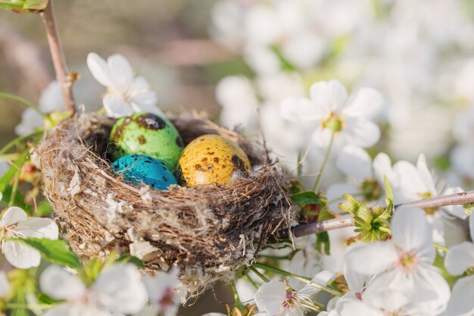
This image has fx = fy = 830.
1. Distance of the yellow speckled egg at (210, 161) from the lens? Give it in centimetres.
roughly 30.5 cm
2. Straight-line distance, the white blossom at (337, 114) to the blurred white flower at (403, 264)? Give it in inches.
roughly 3.3 in
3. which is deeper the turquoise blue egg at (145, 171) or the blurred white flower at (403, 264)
the turquoise blue egg
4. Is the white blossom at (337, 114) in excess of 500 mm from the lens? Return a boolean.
false
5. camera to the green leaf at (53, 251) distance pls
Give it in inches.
roughly 10.0 in
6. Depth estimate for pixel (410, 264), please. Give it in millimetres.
roughly 246 mm
